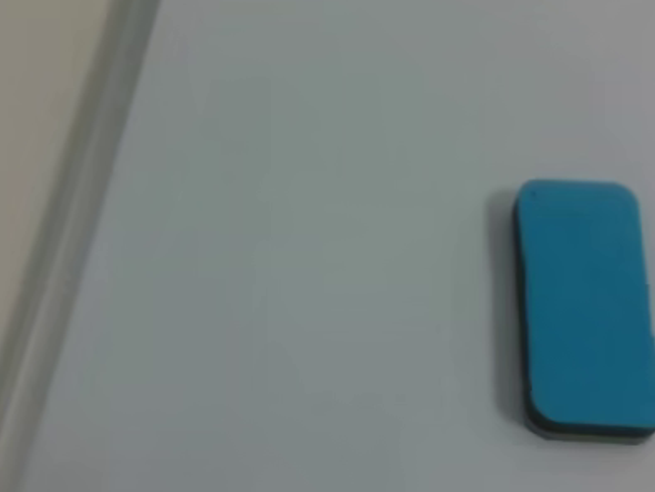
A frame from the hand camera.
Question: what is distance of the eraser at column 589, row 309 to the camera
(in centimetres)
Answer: 37.2

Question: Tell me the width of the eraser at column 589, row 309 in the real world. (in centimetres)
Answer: 4.7

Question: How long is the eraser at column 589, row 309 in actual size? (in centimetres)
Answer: 10.3

